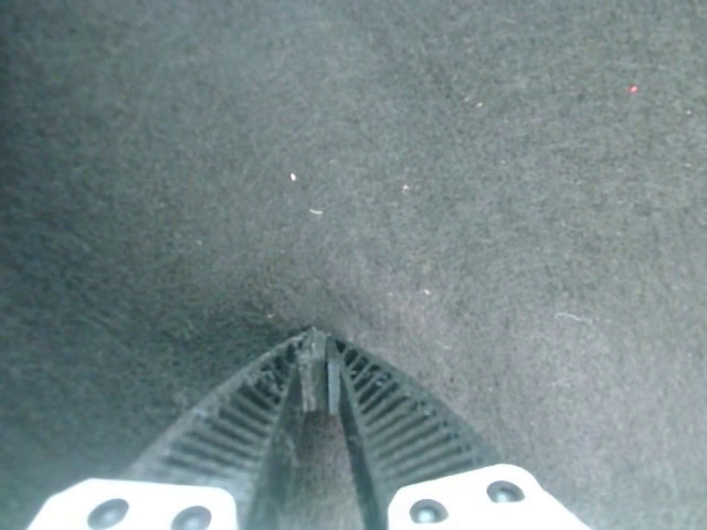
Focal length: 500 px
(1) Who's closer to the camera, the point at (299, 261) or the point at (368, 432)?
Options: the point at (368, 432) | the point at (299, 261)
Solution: the point at (368, 432)
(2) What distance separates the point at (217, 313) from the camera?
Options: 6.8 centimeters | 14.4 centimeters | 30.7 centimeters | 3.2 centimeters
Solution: 14.4 centimeters
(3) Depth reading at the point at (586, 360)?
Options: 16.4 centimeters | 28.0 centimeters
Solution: 16.4 centimeters
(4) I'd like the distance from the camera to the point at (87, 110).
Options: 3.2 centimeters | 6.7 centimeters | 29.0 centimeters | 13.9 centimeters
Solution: 13.9 centimeters
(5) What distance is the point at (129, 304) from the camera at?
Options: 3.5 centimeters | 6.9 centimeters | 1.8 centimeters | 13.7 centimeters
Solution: 13.7 centimeters
